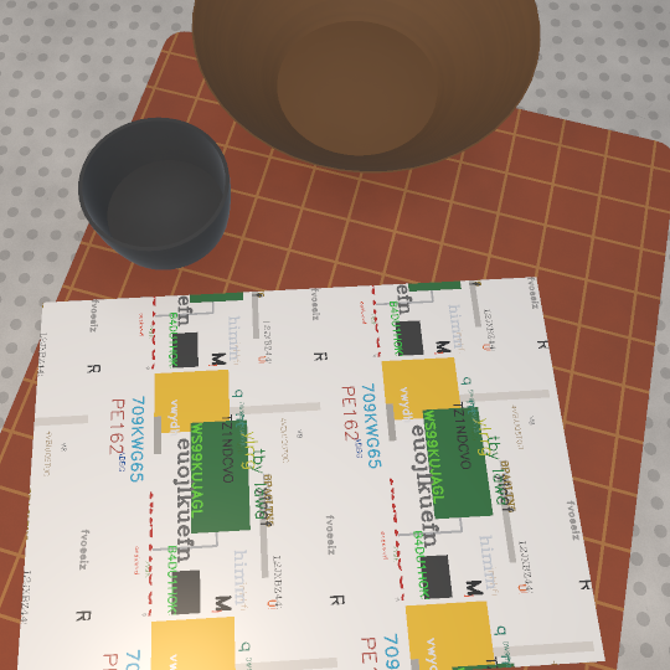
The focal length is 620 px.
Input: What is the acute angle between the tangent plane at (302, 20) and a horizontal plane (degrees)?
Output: Approx. 49°.
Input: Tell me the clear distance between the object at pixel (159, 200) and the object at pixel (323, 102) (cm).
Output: Approx. 2.1 cm.
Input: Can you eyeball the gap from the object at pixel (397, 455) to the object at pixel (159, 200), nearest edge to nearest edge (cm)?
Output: Approx. 1.7 cm.
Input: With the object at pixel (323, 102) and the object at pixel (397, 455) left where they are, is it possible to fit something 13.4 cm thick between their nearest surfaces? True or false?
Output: False.
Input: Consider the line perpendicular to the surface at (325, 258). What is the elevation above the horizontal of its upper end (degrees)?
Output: Approx. 90°.
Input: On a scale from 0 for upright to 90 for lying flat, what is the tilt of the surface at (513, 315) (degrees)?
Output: Approx. 90°.
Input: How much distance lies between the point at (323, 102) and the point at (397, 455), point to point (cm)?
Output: Approx. 23.0 cm.
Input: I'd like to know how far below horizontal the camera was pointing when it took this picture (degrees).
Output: Approx. 73°.
